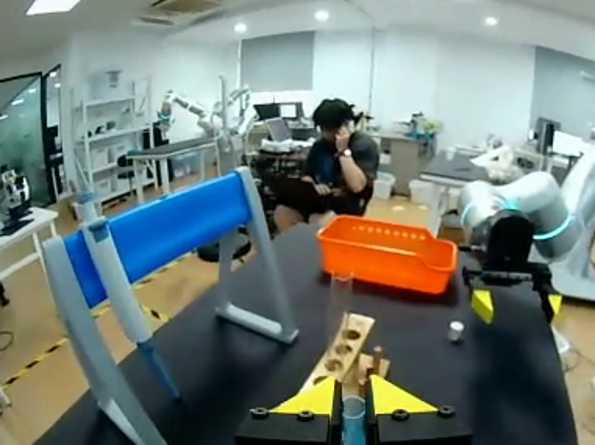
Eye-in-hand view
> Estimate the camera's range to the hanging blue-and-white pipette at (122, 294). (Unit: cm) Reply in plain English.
The hanging blue-and-white pipette at (122, 294) has a depth from the camera of 26.7 cm.
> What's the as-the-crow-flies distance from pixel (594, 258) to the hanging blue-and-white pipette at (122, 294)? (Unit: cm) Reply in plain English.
The segment joining pixel (594, 258) and the hanging blue-and-white pipette at (122, 294) has a length of 371.8 cm.
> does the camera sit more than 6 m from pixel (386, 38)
no
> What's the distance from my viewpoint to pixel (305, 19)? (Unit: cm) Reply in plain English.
In camera coordinates, pixel (305, 19) has a depth of 441.4 cm.
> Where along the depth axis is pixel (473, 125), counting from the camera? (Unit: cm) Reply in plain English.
The distance between the lens and pixel (473, 125) is 452.0 cm.
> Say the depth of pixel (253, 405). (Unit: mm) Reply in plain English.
Measured from the camera, pixel (253, 405) is 393 mm away.
